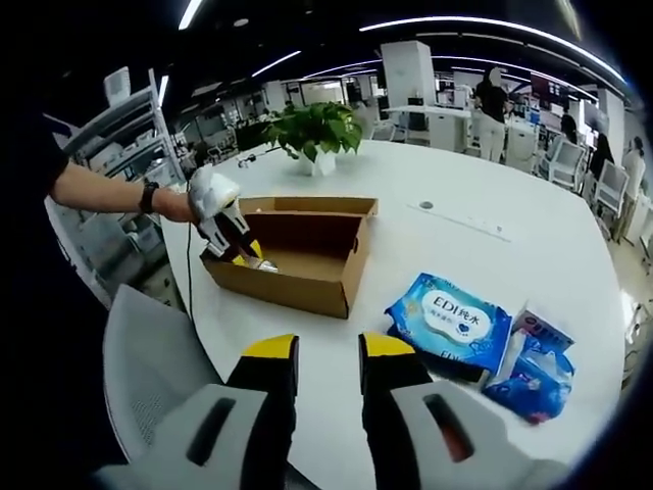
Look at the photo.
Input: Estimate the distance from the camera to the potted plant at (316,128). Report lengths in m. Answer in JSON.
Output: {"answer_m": 0.660}
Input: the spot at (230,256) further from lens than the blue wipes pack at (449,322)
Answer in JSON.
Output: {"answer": true}
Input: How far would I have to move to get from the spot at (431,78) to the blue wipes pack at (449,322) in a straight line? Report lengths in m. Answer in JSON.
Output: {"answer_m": 5.798}
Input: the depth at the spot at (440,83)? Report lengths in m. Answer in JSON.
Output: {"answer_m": 3.823}
